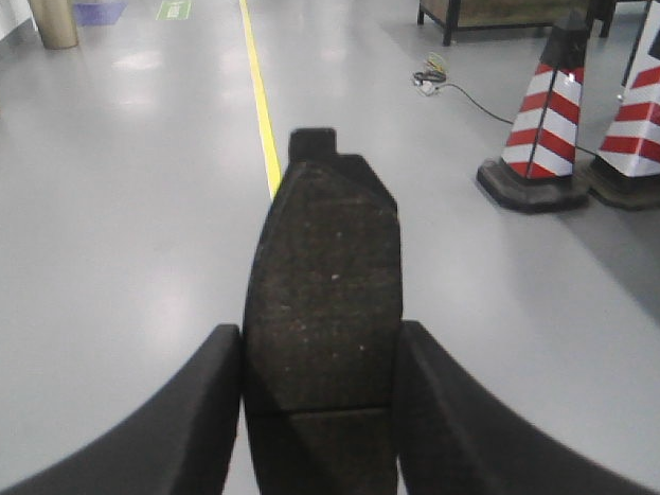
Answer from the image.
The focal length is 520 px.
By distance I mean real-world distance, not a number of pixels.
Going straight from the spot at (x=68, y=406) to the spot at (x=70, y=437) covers 0.1 metres.
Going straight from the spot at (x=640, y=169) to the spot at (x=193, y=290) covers 1.7 metres.
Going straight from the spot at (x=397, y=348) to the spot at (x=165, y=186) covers 2.1 metres.
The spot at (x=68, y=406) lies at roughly 1.3 metres from the camera.
